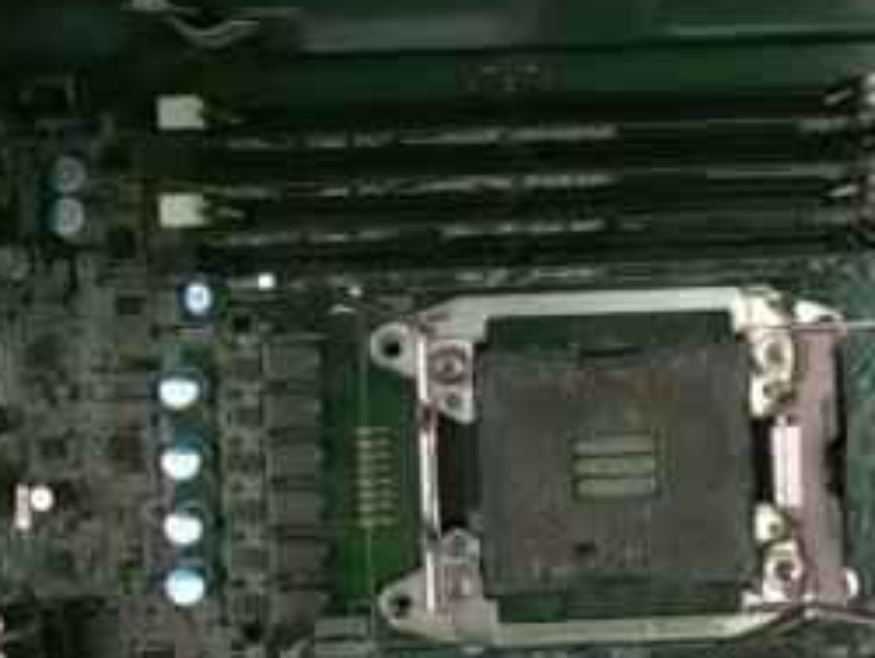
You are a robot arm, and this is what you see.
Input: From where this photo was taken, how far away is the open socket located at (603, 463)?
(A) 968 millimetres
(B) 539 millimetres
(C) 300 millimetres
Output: (C)
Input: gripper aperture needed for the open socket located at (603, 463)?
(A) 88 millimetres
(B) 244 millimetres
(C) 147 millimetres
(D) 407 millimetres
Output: (A)
